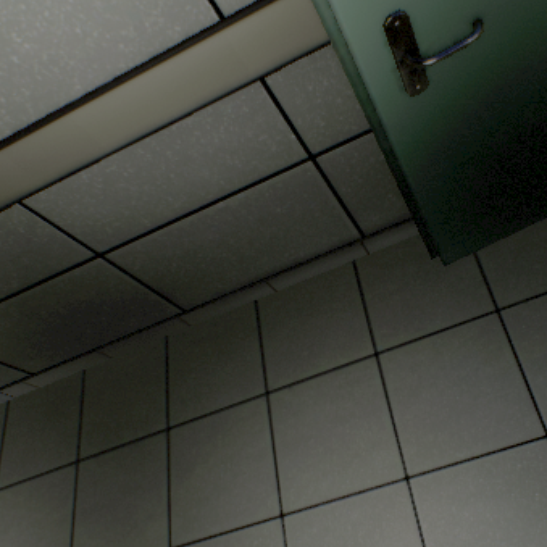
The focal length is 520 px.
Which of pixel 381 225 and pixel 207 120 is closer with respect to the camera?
pixel 207 120

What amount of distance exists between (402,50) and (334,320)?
1178mm

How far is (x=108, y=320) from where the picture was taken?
2.51 metres

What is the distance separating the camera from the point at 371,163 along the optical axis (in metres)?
1.89

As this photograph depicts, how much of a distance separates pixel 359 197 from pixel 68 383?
70.7 inches

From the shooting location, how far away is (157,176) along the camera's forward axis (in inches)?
73.5

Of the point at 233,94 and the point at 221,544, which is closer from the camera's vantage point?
the point at 233,94

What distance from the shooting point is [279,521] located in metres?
1.87

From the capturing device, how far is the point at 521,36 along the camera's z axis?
1305 millimetres

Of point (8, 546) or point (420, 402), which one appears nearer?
point (420, 402)

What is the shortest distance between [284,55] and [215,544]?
171cm

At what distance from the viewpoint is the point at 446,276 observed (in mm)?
2022

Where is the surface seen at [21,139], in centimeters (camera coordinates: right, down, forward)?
(-69, -37, 166)

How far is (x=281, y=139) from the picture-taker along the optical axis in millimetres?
1777

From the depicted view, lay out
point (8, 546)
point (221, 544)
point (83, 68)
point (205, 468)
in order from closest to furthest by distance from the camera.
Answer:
point (83, 68)
point (221, 544)
point (205, 468)
point (8, 546)

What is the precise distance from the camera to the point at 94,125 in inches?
64.3

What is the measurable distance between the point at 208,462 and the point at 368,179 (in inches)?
51.6

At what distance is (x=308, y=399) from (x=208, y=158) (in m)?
0.98

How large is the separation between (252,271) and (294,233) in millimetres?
296

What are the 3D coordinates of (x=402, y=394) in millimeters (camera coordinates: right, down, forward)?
(494, 461, 1867)

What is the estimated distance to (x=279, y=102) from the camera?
167cm

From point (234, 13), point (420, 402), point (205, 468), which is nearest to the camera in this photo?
point (234, 13)

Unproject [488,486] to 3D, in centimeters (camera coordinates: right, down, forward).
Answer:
(71, 71, 156)
